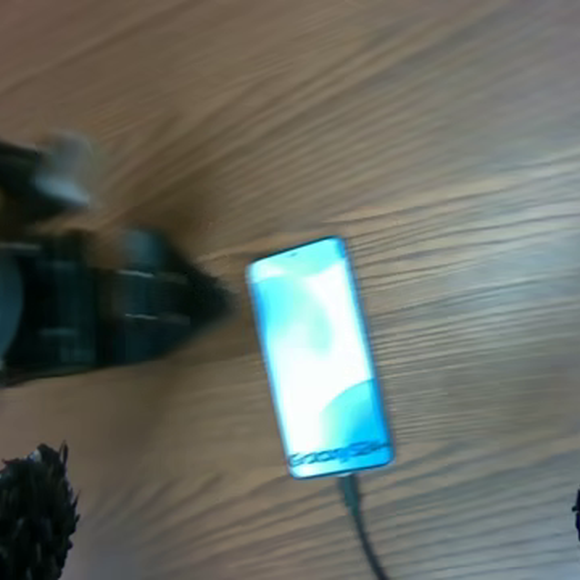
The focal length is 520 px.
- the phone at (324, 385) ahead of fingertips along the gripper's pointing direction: 22.6 centimetres
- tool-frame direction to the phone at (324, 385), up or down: down
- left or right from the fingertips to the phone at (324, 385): left
